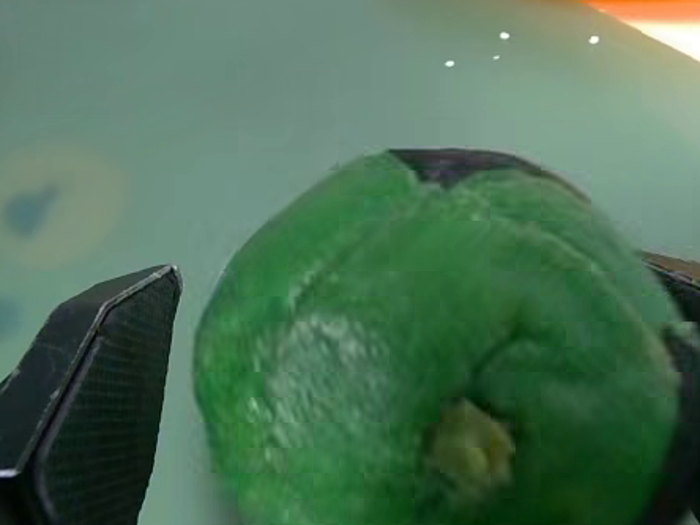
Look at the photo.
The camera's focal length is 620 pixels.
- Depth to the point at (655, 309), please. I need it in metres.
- Approx. 0.068 m
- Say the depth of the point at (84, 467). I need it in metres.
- Approx. 0.065 m
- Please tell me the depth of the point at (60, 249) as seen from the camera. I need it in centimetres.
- Approx. 14.7 cm
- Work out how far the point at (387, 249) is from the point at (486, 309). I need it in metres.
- Approx. 0.012 m
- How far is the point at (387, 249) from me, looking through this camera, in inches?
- Approx. 2.6 in
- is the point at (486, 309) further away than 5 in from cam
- No
